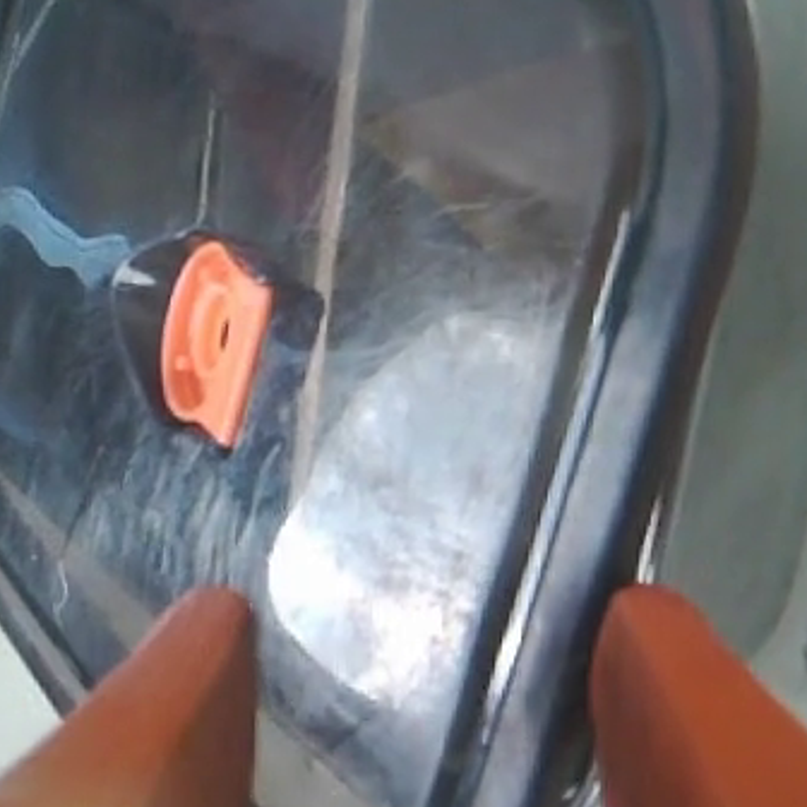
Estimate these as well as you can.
- Would the dark translucent lid remain out ahead of the end effector after it moves 13 centimetres forward? Return a boolean.
- false
- Shift the hand to face the dark translucent lid: how much over and up or down? Use a full sentence.
- Lining up the fingers on the dark translucent lid means moving them 2 centimetres to the left and 4 centimetres up.
